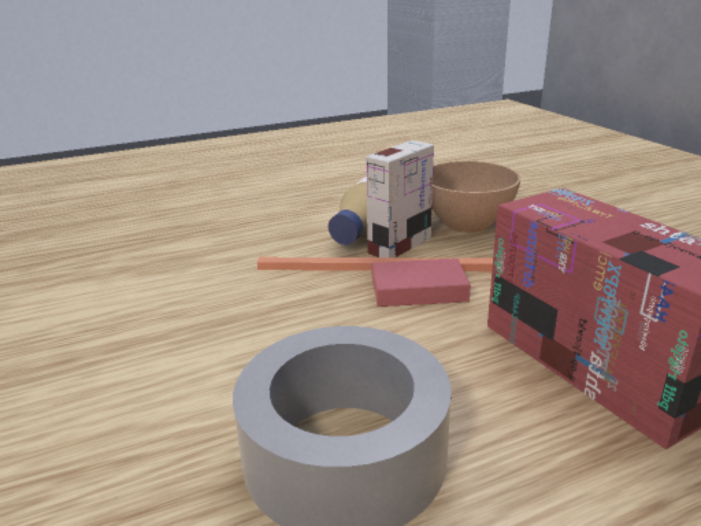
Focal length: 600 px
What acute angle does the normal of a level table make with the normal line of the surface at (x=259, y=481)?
~90°
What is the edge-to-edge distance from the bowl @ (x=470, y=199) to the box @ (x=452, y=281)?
~6.9 cm
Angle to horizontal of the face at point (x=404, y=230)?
~90°
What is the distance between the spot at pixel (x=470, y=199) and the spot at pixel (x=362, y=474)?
~34.1 cm
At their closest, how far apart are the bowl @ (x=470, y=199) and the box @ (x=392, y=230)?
~0.4 cm
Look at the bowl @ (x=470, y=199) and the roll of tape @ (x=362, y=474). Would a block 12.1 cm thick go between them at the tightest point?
Yes
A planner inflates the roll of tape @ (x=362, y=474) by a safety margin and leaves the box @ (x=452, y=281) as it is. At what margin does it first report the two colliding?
~10.1 cm
